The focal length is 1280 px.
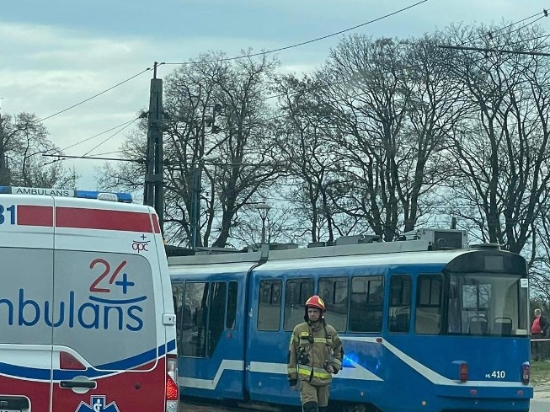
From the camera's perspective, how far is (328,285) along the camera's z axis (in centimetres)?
2097

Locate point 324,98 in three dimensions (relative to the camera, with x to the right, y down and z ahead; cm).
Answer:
(190, -412, 4874)

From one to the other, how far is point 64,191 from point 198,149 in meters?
46.1

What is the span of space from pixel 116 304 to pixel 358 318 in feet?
41.1

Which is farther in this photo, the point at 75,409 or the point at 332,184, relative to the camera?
the point at 332,184

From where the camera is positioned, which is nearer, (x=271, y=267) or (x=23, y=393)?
(x=23, y=393)

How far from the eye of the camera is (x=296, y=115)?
48992mm

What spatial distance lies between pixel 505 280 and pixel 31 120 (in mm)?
55460

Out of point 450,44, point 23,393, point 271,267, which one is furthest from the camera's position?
point 450,44

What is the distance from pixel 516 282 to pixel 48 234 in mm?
12475

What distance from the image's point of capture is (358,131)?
4837 cm

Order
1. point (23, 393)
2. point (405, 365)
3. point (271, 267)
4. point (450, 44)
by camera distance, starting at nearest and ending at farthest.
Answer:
1. point (23, 393)
2. point (405, 365)
3. point (271, 267)
4. point (450, 44)

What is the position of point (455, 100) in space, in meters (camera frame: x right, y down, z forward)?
(6.73, -3.93, 47.46)

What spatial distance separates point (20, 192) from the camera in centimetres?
797

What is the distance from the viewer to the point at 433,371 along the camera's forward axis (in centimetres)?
1863

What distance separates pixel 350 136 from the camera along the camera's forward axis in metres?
48.4

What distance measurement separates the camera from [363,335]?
19900mm

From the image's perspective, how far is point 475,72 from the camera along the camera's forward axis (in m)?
47.2

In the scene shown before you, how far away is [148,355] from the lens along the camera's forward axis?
794 cm

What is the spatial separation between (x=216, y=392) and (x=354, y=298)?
16.4 feet

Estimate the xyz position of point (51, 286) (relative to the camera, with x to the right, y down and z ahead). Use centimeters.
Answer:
(-133, 48, 768)

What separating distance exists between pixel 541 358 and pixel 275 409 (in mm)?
18963

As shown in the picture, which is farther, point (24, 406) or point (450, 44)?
point (450, 44)
